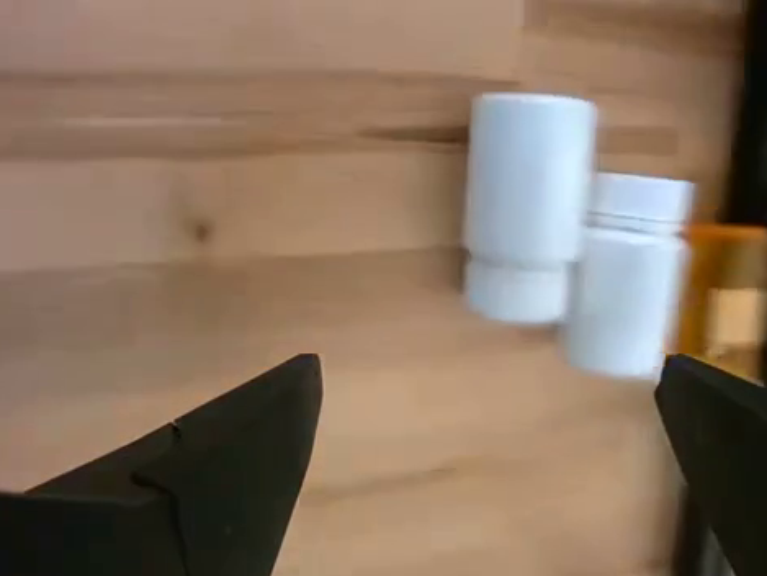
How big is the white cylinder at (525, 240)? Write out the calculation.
Physical span ≈ 8.1 cm
Edge pixels: (519, 323), (536, 94)
Apparent span = √((536 - 519)² + (323 - 94)²) = 230 px
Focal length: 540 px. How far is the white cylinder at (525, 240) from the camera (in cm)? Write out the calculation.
Depth = focal length · physical span / apparent span = 540 · 8.1 / 230 = 19.0 cm
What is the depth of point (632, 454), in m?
0.282
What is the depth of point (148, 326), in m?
0.192
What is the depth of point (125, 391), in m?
0.196
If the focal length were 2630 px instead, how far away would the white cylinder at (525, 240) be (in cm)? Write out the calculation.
Depth = focal length · physical span / apparent span = 2630 · 8.1 / 230 = 92.6 cm
